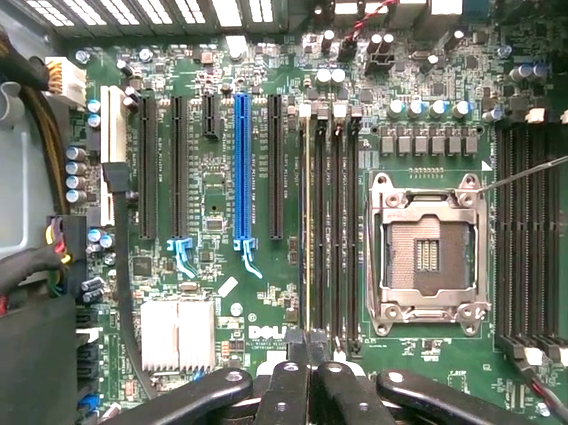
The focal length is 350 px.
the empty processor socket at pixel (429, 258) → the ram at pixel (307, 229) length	80 mm
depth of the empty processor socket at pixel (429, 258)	220 mm
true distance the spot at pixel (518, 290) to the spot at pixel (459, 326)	42 mm
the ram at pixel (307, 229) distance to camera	215 mm
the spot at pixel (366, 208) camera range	220 mm
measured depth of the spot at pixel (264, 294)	224 mm
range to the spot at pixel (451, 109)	221 mm
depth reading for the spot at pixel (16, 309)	167 mm
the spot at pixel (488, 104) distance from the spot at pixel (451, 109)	23 mm
